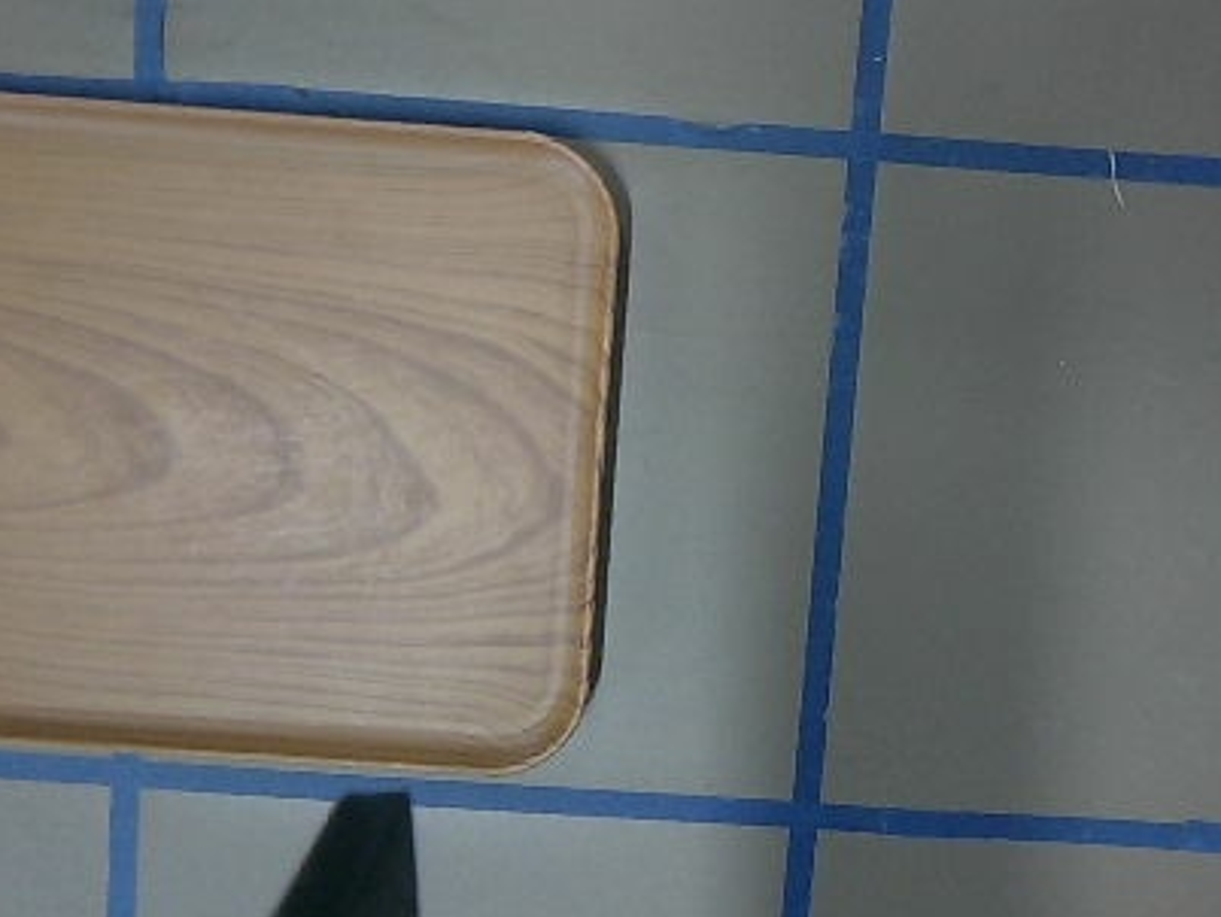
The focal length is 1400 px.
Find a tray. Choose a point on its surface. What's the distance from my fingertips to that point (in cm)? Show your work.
Where the fingertips would meet: pixel (833, 821), depth ≈ 16.0 cm
Tray: pixel (174, 438), depth ≈ 48.7 cm
Ahead = object depth − fingertip depth = 48.7 − 16.0 = 32.7 cm
Right of the fingertips ≈ -20.4 cm
Down from the fingertips ≈ -1.4 cm
Straight-line distance = √(ahead² + right² + down²) = √(32.7² + (-20.4)² + (-1.4)²) = 38.6 cm
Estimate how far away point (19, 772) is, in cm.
50.0
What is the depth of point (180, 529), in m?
0.490
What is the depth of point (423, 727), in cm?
49.9
